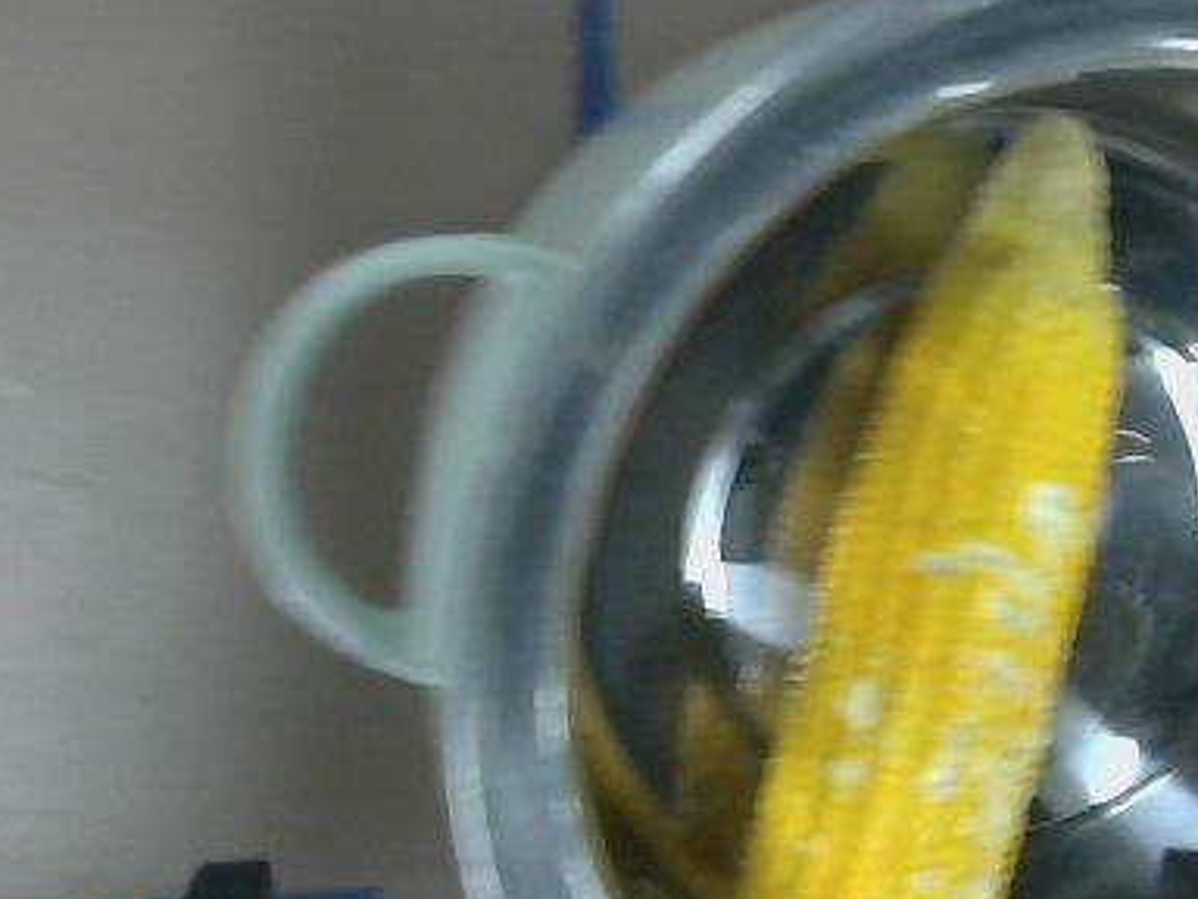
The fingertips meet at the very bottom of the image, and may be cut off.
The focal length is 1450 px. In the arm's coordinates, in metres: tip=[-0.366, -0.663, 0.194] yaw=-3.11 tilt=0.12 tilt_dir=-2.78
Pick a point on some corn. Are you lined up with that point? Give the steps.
Corn: pixel (953, 566)
Going straight down, the gripper lands at: (554, 547)
Error right in the image ≈ 0.064 m
Error up in the image ≈ 0.013 m
Image right, in the arm's axes = (cos(yaw), sin(yaw)) = (cos(-3.11), sin(-3.11)) = (-1.000, -0.032)
Image up, in the arm's axes = (-sin(yaw), cos(yaw)) = (0.032, -1.000)
Move = error right · image right + error up · image up = 0.064 · (-1.000, -0.032) + 0.013 · (0.032, -1.000) = (-0.064, -0.015) m
Target = tip + move = (-0.366, -0.663) + (-0.064, -0.015) = (-0.430, -0.678) m
Distance to move = √((-0.064)² + (-0.015)²) = 0.066 m
Lined up (within 0.02 m)? 0.066 ≥ 0.02, so no
